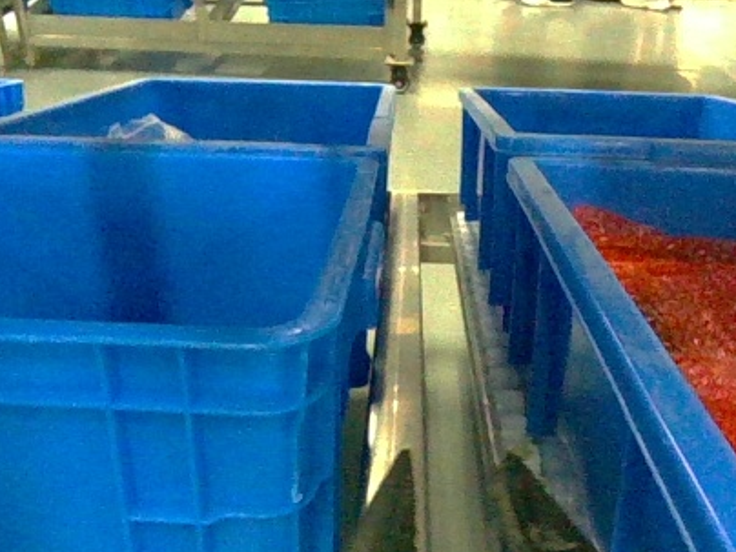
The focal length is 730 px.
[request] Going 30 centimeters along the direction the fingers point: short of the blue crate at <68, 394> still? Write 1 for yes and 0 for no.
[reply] 0
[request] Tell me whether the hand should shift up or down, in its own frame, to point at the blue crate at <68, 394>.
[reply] down
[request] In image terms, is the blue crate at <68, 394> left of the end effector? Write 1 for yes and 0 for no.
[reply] 1
